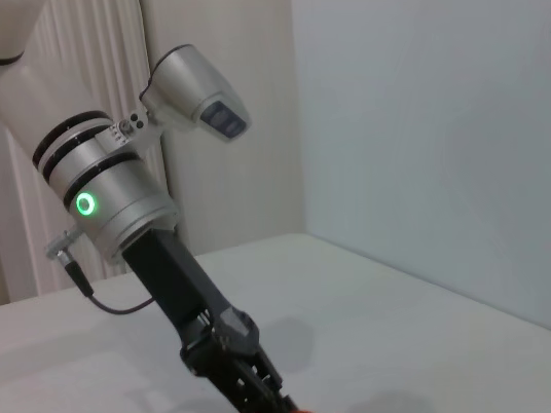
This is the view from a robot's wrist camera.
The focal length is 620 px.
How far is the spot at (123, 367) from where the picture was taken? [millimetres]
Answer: 521 mm
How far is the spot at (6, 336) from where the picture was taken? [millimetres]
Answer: 611 mm
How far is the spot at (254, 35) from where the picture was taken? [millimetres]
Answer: 1323 mm
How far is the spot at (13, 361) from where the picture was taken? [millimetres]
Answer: 554 mm
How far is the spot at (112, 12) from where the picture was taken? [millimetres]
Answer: 1775 mm
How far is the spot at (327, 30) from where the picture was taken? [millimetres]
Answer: 733 mm
